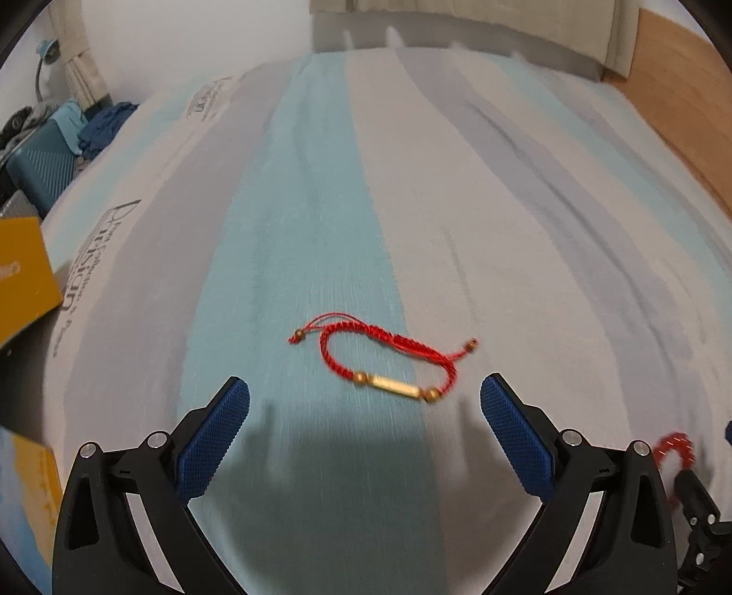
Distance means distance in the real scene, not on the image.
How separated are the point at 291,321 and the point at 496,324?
0.433ft

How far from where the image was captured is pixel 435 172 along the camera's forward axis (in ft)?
0.930

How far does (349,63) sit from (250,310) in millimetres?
757

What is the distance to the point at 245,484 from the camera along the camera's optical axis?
0.121 m

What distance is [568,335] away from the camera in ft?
0.536

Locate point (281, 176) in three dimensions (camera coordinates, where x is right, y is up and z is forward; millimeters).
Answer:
(-93, 134, 290)

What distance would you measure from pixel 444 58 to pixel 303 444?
931mm

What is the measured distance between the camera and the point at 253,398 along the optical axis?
0.150 metres

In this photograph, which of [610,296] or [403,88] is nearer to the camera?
[610,296]

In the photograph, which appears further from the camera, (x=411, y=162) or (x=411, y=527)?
(x=411, y=162)

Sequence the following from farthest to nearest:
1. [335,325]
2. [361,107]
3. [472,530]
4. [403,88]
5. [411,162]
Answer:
[403,88]
[361,107]
[411,162]
[335,325]
[472,530]

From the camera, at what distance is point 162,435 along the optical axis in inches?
2.44

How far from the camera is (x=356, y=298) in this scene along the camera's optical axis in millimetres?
189

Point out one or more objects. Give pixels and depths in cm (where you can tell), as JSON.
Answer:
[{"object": "red braided cord bracelet", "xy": [390, 359]}, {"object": "yellow box", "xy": [14, 284]}, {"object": "bead bracelet", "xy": [676, 448]}, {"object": "teal suitcase", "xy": [38, 166]}, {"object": "striped bedsheet", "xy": [319, 204], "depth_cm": 25.4}]

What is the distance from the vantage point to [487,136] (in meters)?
0.348

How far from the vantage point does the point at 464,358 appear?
0.159 metres

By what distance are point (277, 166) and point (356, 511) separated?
34.0 centimetres

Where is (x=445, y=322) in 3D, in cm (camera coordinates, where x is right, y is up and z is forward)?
(5.0, -1.5, 17.6)
